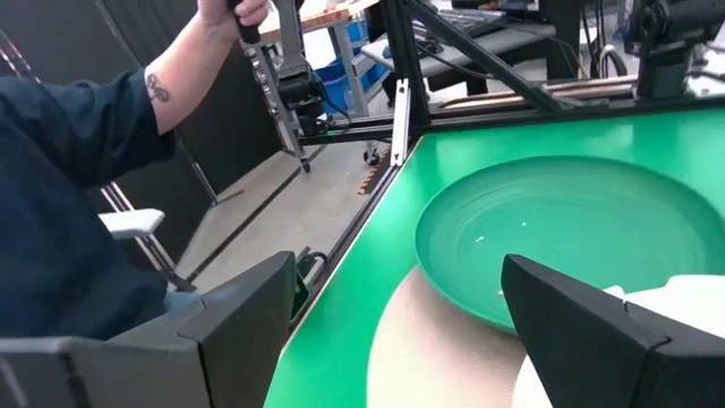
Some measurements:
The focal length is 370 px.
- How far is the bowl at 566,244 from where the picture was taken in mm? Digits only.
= 357
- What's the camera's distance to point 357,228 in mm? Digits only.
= 503
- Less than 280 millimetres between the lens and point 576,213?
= nope
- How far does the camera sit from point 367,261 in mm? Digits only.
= 439
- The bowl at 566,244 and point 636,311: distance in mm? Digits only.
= 320
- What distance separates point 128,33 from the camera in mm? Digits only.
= 2138
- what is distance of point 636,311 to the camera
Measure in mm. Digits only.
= 71
